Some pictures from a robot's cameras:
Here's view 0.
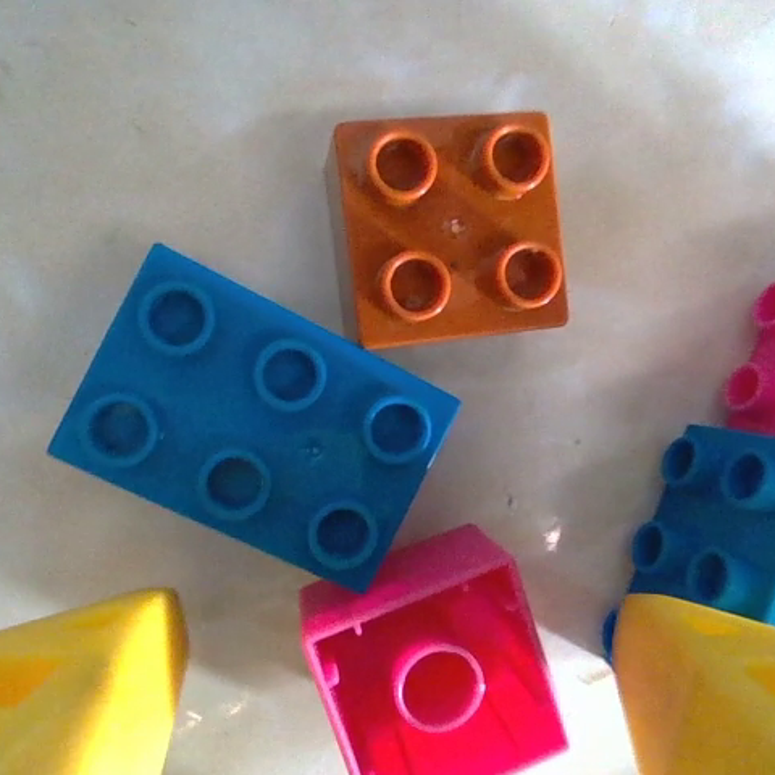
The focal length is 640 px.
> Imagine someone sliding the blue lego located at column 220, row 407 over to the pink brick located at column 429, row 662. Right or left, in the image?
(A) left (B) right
B
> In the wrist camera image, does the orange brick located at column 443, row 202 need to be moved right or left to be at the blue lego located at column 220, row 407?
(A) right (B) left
B
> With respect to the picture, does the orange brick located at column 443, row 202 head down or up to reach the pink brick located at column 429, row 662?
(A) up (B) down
B
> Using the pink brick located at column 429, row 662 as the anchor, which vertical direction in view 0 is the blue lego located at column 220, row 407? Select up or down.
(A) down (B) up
B
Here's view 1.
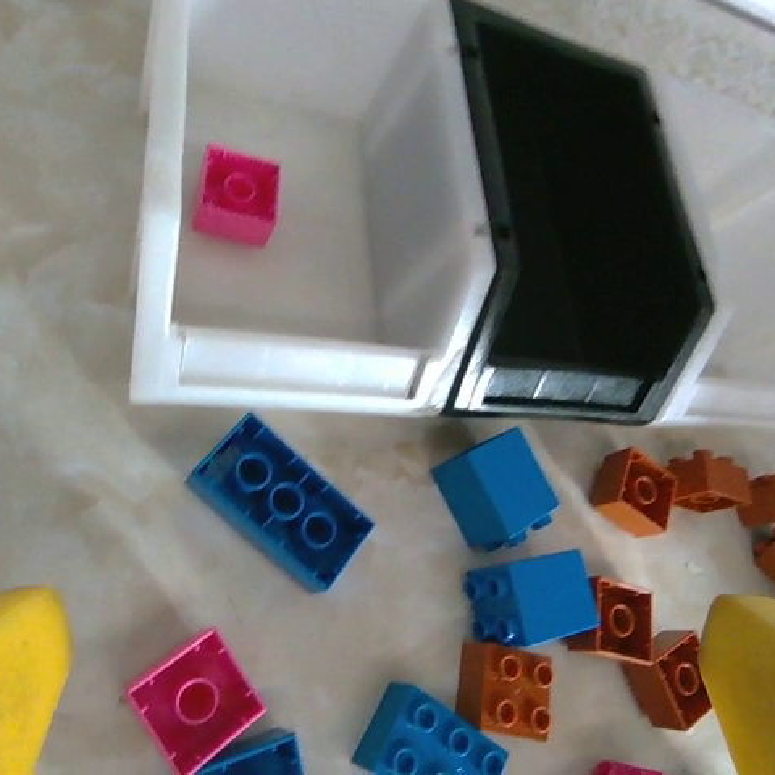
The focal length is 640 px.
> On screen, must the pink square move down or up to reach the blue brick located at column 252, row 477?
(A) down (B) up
B
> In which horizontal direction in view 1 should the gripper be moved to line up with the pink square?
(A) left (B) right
A
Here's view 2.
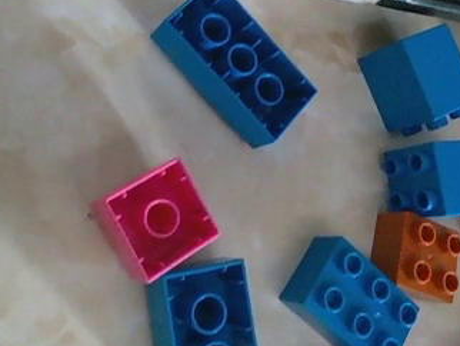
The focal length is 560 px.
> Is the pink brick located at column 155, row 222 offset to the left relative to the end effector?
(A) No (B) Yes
B
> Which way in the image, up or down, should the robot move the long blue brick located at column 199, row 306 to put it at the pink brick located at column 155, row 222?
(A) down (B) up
B
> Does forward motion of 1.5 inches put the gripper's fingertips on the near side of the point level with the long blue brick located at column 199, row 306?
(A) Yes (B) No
A
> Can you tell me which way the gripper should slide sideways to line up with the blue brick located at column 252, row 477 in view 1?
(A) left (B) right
A
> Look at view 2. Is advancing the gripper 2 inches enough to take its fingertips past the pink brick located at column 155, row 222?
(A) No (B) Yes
A
